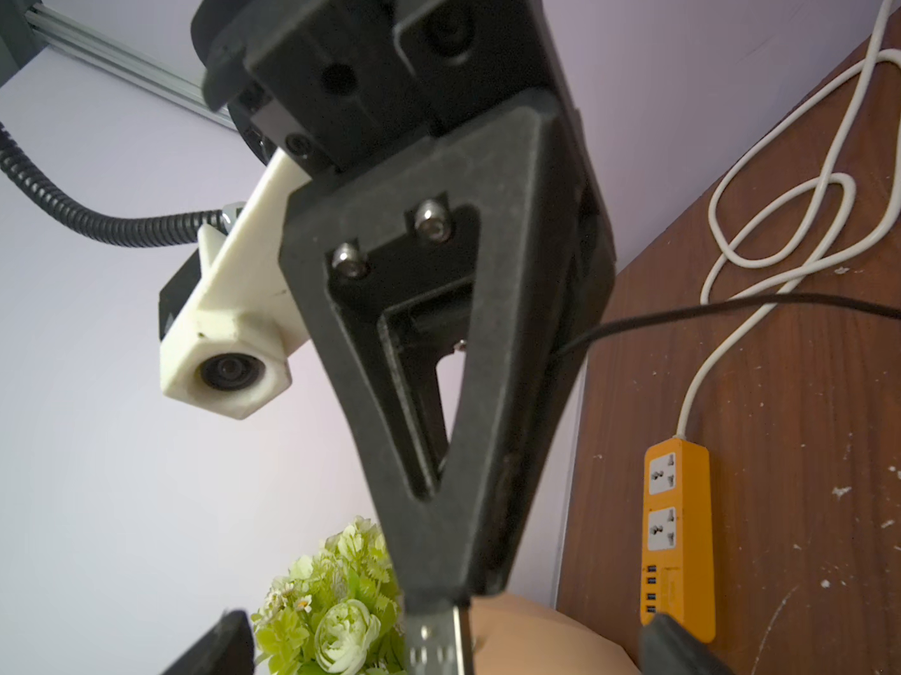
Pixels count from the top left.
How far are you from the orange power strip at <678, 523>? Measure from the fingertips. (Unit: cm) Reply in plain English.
Measured at the fingertips, my distance to the orange power strip at <678, 523> is 34.2 cm.
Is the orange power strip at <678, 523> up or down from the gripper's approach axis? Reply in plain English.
For pointing at the orange power strip at <678, 523>, the required vertical shift in the end effector's frame is down.
